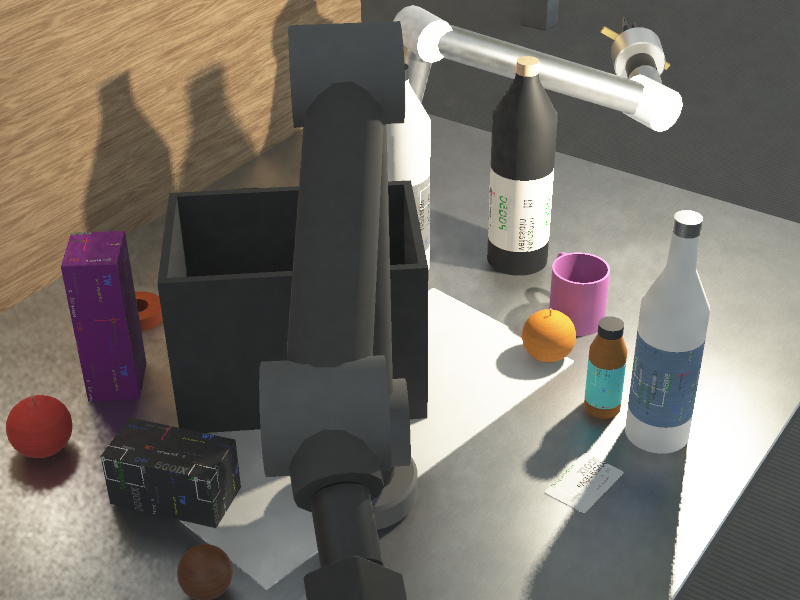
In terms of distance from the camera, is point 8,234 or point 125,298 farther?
point 8,234

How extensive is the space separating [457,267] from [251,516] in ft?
1.837

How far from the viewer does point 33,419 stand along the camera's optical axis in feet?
4.577

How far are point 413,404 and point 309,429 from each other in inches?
20.63

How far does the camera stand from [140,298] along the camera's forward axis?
167.2 cm

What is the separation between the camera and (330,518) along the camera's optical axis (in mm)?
929

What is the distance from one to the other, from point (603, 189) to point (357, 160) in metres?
0.961

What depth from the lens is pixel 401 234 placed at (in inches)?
61.19

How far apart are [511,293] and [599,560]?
1.654ft

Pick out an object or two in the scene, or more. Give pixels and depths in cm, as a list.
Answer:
- bottle (521, 174): 164.8 cm
- box (172, 472): 130.5 cm

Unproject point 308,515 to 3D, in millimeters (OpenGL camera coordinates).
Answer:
(-102, -239, -1351)

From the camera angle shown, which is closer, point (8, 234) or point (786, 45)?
point (8, 234)

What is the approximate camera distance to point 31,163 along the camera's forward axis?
5.367ft

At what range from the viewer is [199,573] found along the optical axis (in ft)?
4.007

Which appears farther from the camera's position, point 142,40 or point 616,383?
point 142,40

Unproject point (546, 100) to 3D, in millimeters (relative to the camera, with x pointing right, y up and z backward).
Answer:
(195, 266, -1618)

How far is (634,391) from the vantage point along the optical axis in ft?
4.631

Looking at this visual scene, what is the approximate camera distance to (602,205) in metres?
1.902
